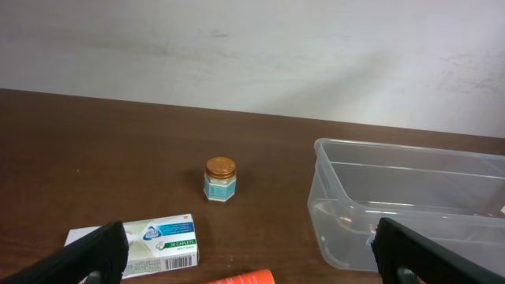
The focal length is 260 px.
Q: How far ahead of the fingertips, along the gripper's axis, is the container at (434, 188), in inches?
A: 9.3 in.
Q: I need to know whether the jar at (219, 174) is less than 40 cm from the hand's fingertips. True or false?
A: True.
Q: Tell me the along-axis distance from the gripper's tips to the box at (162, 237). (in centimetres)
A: 12.1 cm.
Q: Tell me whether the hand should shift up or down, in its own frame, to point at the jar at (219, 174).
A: Down.
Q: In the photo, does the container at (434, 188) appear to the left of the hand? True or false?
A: False.
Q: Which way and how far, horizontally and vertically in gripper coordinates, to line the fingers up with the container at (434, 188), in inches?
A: Right 10.5 in, down 6.0 in.
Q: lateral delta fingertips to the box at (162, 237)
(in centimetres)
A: Left 9.3 cm.
